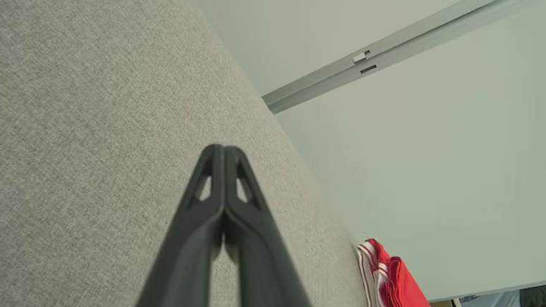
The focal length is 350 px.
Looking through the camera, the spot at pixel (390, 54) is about 731 millimetres away.
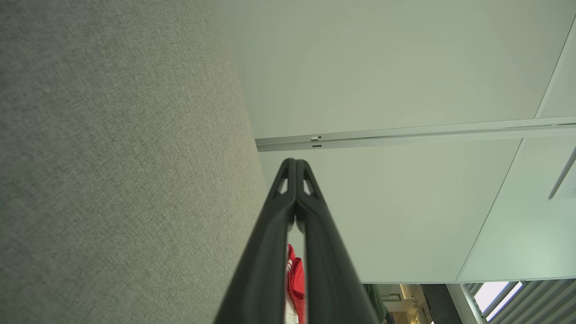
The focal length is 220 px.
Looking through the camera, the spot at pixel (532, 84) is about 564 millimetres away.
